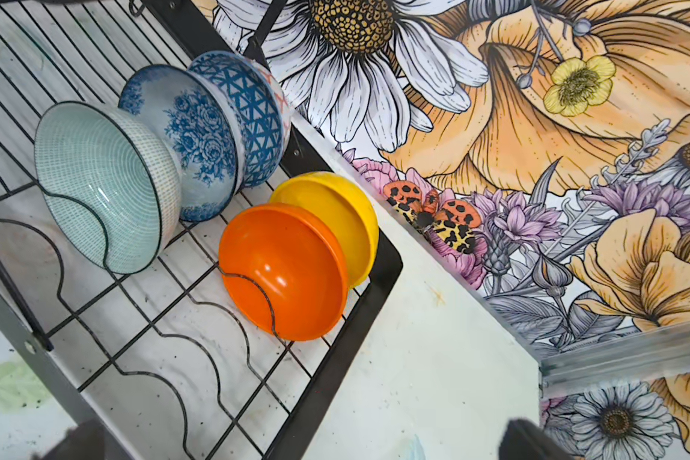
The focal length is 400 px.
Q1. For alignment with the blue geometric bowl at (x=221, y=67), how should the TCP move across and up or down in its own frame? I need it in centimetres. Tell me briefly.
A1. Go 6.3 cm left and 3.8 cm up.

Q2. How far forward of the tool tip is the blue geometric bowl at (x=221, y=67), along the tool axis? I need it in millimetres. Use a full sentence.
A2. Projected onto the approach axis, the distance from the fingertips to the blue geometric bowl at (x=221, y=67) comes to 284 mm.

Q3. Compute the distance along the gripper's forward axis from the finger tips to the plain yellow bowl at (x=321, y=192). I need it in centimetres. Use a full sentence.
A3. The fingertips would come level with the plain yellow bowl at (x=321, y=192) after a forward move of 26.5 cm.

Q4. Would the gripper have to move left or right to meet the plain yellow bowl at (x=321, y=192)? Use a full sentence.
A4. Compared with the jaws, the plain yellow bowl at (x=321, y=192) is off to the right.

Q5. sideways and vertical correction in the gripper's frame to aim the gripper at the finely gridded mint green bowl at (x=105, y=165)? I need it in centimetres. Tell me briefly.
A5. Move 14.9 cm left and 2.1 cm down.

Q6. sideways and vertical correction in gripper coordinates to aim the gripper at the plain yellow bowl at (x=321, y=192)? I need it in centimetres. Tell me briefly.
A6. Move the gripper 2.0 cm right and 5.9 cm down.

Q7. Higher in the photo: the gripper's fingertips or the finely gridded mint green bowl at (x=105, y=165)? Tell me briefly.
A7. In the photo, the finely gridded mint green bowl at (x=105, y=165) appears higher than the gripper's fingertips.

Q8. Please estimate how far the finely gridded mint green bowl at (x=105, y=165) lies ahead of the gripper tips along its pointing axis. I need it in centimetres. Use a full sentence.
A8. In the gripper's forward direction, the gap from the tips to the finely gridded mint green bowl at (x=105, y=165) measures 23.2 cm.

